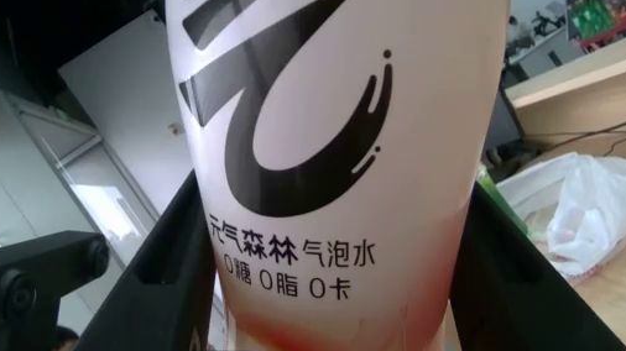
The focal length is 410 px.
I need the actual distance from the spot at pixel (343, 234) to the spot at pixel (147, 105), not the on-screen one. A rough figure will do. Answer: I'd say 404 cm.
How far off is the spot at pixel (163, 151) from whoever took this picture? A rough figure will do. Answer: Its depth is about 379 cm.
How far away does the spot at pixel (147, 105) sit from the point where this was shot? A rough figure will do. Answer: Around 374 cm.
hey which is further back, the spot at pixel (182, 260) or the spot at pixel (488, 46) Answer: The spot at pixel (182, 260) sits farther back.
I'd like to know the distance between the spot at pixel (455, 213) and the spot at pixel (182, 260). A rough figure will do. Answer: Just about 6 cm.
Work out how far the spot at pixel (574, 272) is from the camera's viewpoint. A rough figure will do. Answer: The camera is 48 cm from the spot at pixel (574, 272).
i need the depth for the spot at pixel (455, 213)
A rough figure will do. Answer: About 8 cm from the camera.
